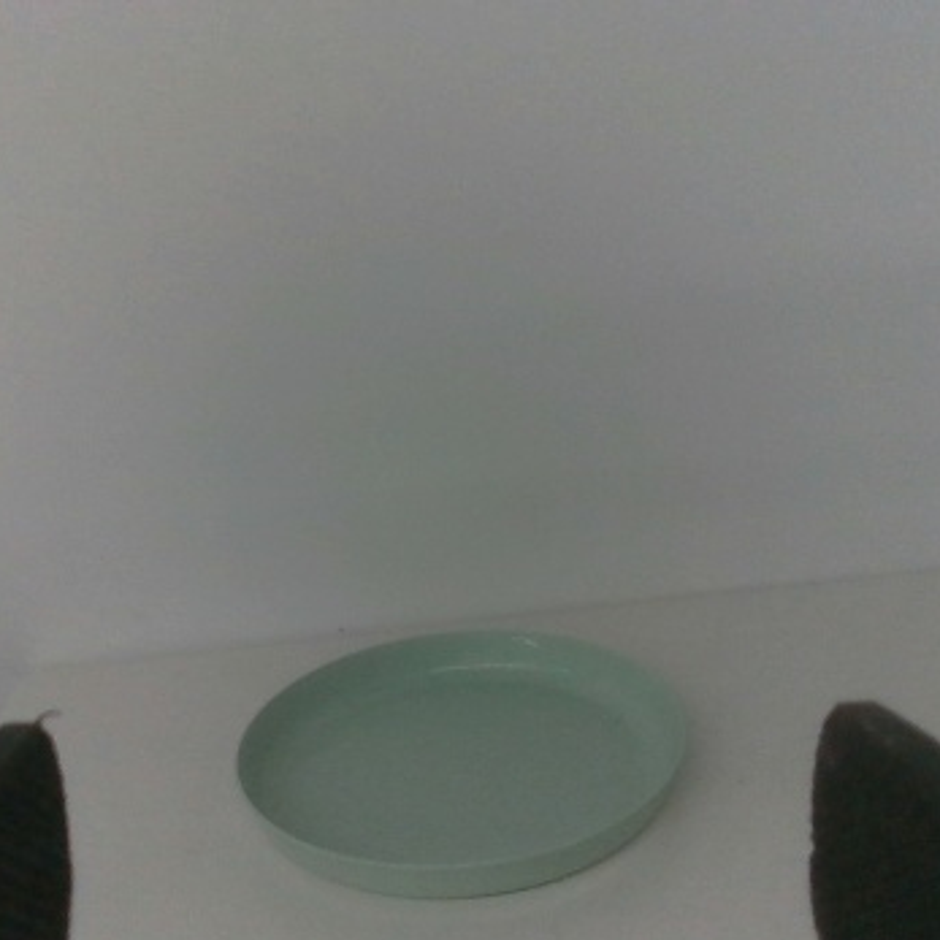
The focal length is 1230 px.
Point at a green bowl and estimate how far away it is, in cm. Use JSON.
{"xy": [467, 757], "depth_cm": 53.3}
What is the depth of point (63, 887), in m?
0.116
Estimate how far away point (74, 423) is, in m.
0.631
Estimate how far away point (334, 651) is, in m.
0.655
